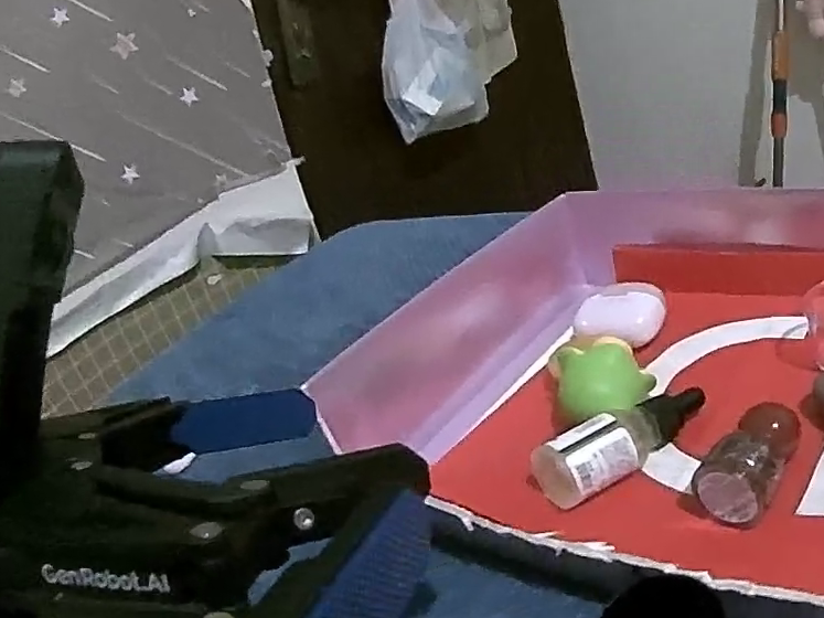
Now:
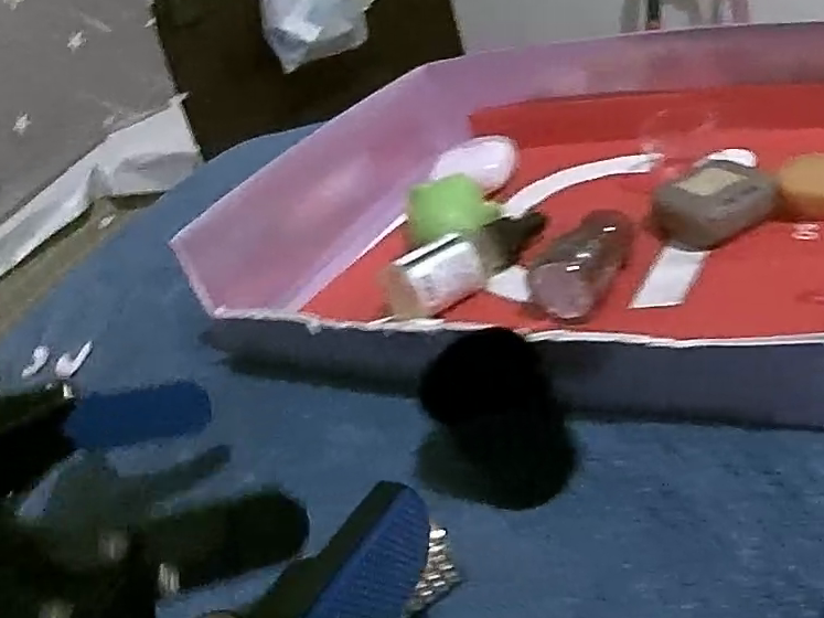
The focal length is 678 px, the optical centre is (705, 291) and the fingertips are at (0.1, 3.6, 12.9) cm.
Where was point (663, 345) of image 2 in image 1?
out of view
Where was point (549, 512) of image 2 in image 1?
out of view
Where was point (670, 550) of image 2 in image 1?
out of view
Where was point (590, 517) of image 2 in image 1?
out of view
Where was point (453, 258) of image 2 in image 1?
[610, 445]
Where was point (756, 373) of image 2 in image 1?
out of view
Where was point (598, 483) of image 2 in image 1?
out of view
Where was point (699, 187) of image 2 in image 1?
out of view
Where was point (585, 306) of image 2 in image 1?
[751, 514]
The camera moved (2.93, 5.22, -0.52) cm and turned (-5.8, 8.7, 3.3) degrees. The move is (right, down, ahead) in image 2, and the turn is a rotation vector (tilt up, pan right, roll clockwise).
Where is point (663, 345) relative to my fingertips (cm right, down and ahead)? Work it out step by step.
In image 1: out of view, so can't triangulate
Depth by eye ≈ 18.3 cm
Right of the camera = (x − centre x) × depth ÷ focal length = (663 − 705) × 18.3 ÷ 678 = -1.1 cm
Down from the camera = (y − centre y) × depth ÷ focal length = (345 − 291) × 18.3 ÷ 678 = 1.5 cm
Offset = (right, down, depth) − fingertips = (-1.1, 1.5, 18.3) − (0.1, 3.6, 12.9) = (-1.2, -2.1, 5.4) cm
Between the fingers? no
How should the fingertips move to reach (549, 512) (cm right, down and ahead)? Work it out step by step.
In image 1: out of view, so can't triangulate
Depth by eye ≈ 18.6 cm
Right of the camera ≈ -4.5 cm
Down from the camera ≈ 6.4 cm
Offset = (right, down, depth) − fingertips = (-4.5, 6.4, 18.6) − (0.1, 3.6, 12.9) = (-4.6, 2.8, 5.7) cm
Between the fingers? no
